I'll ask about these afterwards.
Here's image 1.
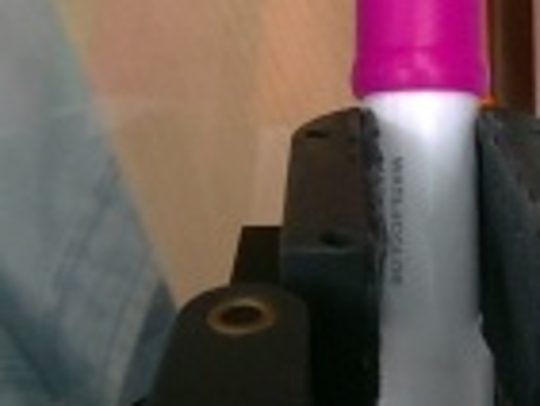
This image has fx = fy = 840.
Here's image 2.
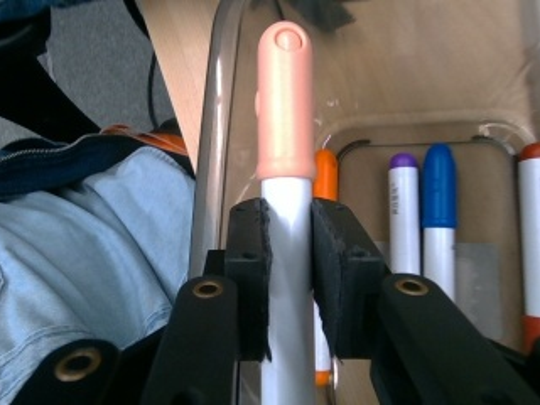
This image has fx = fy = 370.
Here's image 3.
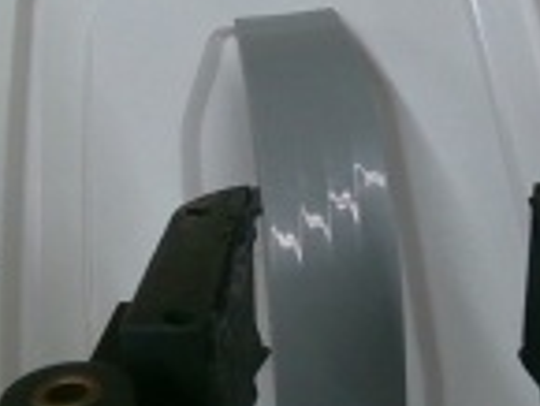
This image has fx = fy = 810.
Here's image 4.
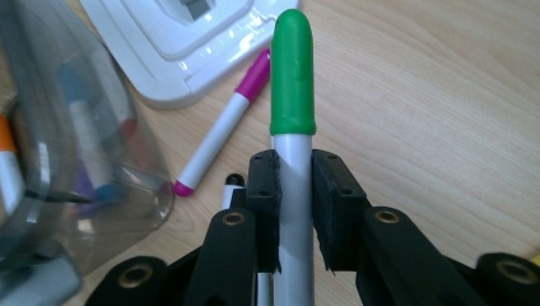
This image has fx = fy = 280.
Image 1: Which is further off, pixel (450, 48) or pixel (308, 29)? pixel (308, 29)
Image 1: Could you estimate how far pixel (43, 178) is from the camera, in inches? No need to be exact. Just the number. 9
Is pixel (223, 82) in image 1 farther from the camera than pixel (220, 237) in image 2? Yes
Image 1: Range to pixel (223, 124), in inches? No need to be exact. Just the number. 7
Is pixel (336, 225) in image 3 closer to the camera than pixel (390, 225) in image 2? Yes
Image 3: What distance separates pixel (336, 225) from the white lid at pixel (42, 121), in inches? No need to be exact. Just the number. 4
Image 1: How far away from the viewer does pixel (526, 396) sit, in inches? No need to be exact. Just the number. 3
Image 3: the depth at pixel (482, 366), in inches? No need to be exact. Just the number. 7
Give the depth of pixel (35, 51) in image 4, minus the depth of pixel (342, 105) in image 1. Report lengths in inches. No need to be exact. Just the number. -2
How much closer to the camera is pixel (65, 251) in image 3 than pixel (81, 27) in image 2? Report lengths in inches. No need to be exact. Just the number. 38
